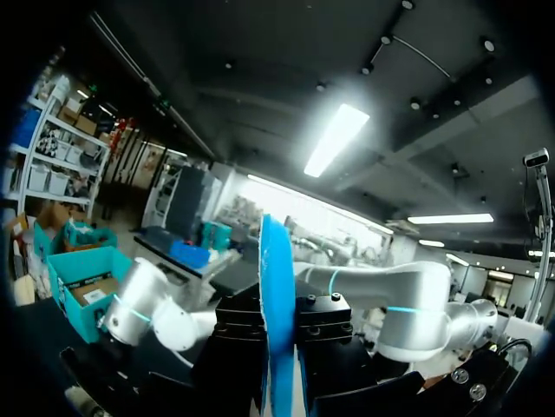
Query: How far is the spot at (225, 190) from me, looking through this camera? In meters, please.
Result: 6.471 m
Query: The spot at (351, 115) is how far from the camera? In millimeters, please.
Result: 1501 mm
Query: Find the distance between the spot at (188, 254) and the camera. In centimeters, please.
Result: 134.3 cm
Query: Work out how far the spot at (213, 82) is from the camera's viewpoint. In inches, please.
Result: 97.8 in
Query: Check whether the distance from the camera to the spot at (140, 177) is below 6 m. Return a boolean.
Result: true
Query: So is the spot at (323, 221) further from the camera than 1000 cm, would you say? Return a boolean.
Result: false
